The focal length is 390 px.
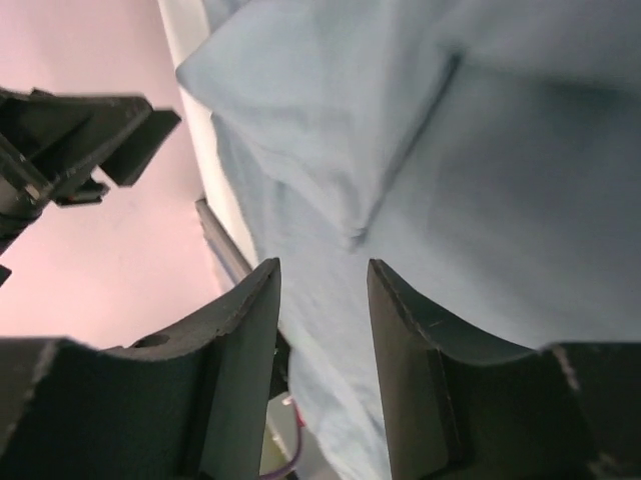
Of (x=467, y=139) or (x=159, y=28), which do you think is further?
(x=159, y=28)

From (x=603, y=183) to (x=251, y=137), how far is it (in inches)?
8.70

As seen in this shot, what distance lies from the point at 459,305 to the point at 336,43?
12.2 cm

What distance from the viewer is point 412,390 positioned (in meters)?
0.09

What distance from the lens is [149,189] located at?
565 millimetres

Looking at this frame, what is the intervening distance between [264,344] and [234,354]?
1.42 inches

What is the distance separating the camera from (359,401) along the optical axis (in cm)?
29.0

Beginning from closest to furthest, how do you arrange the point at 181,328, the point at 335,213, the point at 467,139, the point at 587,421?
1. the point at 587,421
2. the point at 181,328
3. the point at 467,139
4. the point at 335,213

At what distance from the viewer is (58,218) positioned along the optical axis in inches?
20.50

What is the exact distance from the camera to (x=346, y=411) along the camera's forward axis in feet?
1.08

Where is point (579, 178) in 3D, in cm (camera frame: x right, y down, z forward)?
(6.6, -1.7, 10.1)

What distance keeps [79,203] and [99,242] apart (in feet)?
1.08

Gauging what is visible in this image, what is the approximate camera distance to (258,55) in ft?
0.76

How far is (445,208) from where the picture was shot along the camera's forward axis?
0.15 meters

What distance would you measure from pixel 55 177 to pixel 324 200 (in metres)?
0.19

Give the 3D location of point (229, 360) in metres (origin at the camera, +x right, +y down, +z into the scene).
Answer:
(-0.019, 0.024, 0.079)

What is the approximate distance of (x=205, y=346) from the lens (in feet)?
0.23

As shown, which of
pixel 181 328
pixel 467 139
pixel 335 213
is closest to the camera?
pixel 181 328

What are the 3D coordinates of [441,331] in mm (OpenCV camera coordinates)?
(25, 19, 83)

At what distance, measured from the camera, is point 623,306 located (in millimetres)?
102

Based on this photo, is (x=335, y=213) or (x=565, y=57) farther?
(x=335, y=213)

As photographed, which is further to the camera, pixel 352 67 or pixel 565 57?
pixel 352 67

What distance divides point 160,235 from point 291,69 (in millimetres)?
484
